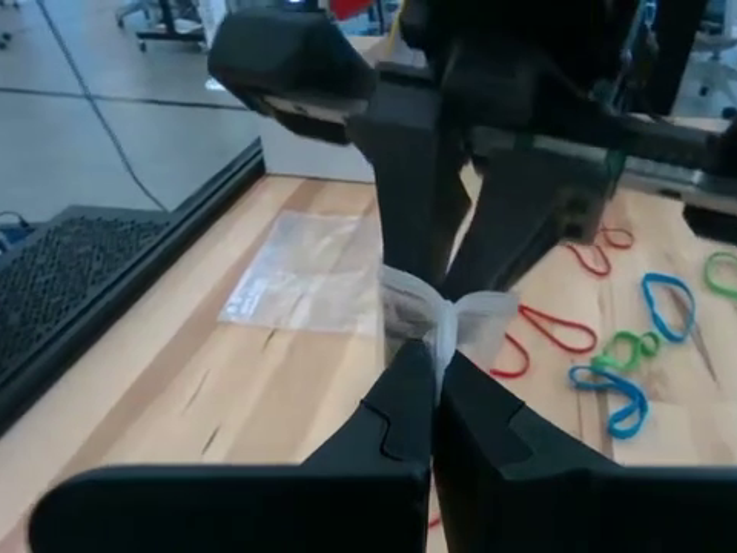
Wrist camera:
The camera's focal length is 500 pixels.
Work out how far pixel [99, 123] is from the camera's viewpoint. Around 3.022 metres
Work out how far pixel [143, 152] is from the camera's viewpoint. Around 2.604 metres
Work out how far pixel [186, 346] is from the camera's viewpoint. Around 0.366 metres
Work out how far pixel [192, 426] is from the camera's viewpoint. Around 0.309 metres
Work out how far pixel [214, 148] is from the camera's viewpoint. Around 2.605 metres
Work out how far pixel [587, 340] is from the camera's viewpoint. Around 0.352 metres
